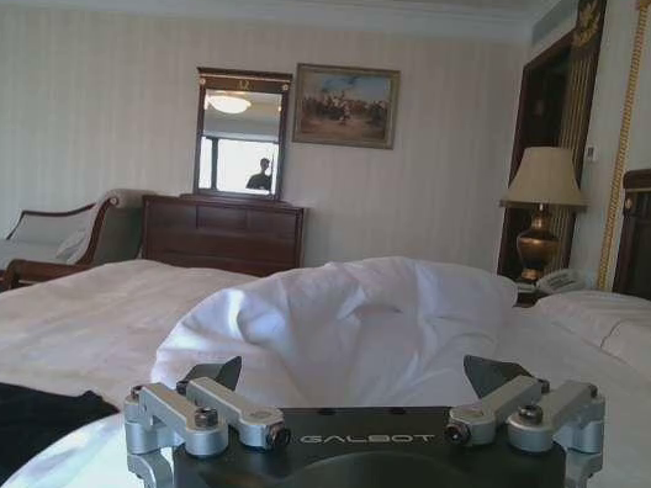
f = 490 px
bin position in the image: not visible
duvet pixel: (x=349, y=321)
